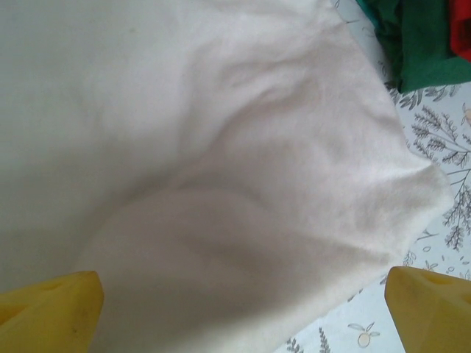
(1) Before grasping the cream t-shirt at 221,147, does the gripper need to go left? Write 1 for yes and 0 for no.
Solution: 1
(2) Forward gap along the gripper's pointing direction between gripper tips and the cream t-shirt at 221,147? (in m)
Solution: 0.089 m.
